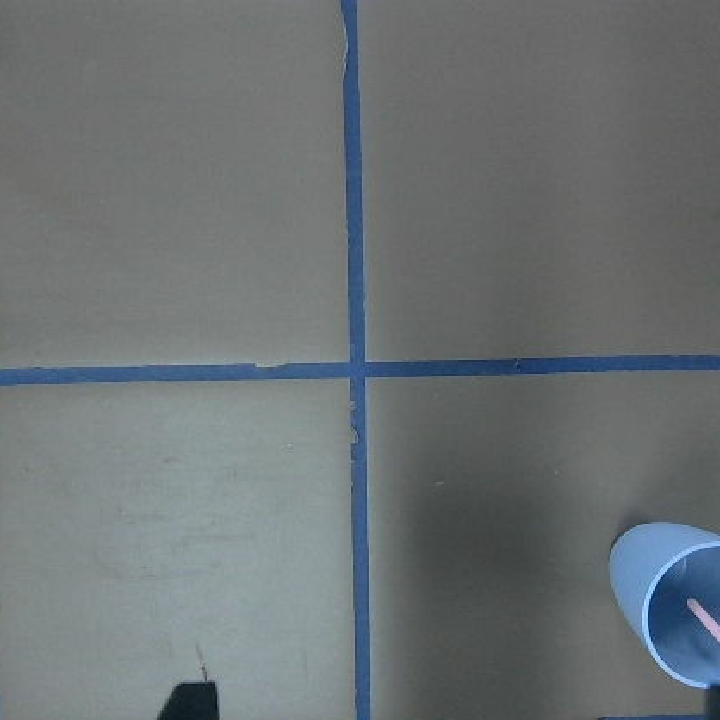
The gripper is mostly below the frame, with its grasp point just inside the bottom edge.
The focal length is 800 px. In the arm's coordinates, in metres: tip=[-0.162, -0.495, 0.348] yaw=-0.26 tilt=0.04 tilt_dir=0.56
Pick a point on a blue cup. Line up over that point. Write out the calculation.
Blue cup: at (667, 564)
Spot straight below the gripper: (398, 463)
Offset right in the image ≈ 0.139 m
Offset up in the image ≈ -0.043 m
Image right, in the arm's axes = (cos(yaw), sin(yaw)) = (cos(-0.26), sin(-0.26)) = (0.966, -0.257)
Image up, in the arm's axes = (-sin(yaw), cos(yaw)) = (0.257, 0.966)
Move = offset right * image right + offset up * image up = 0.139 * (0.966, -0.257) + (-0.043) * (0.257, 0.966) = (0.123, -0.077) m
New position = tip + move = (-0.162, -0.495) + (0.123, -0.077) = (-0.039, -0.572) m
Distance to move = sqrt(0.123^2 + (-0.077)^2) = 0.145 m
Lined up already (within 0.02 m)? 0.145 >= 0.02, so no
